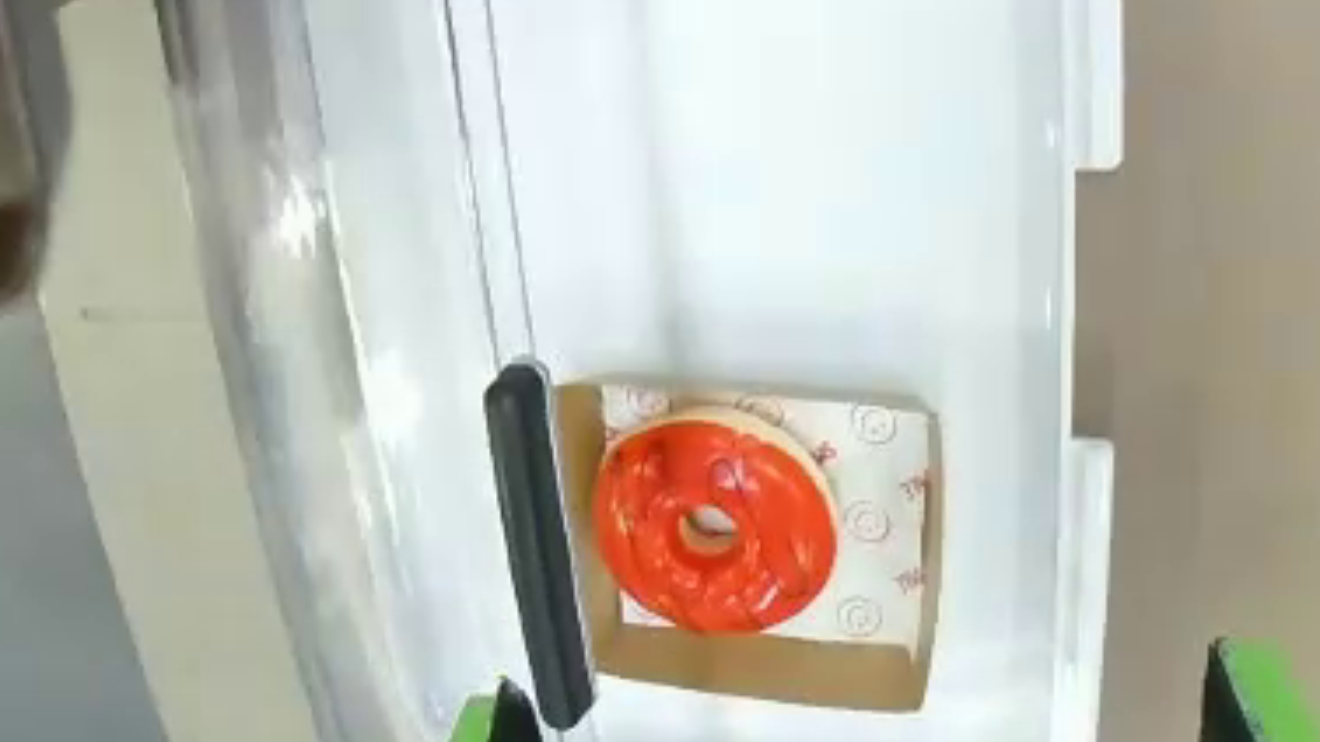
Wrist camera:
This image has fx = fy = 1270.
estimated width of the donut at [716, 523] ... 90 mm
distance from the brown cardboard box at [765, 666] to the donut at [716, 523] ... 68 mm
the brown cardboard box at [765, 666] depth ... 494 mm
